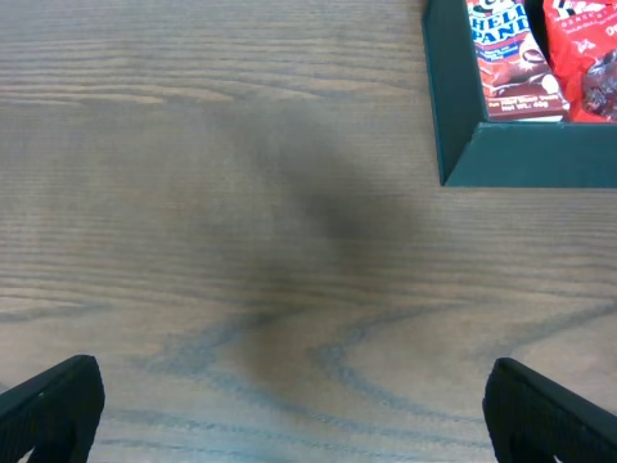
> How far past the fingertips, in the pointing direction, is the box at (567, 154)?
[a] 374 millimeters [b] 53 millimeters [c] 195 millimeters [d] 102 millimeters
[c]
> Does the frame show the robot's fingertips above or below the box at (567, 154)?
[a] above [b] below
[b]
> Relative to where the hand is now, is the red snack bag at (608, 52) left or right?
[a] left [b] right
[b]
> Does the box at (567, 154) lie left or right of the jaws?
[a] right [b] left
[a]
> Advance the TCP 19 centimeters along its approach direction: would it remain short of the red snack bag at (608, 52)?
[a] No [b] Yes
[b]
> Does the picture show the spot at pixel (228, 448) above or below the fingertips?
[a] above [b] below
[b]
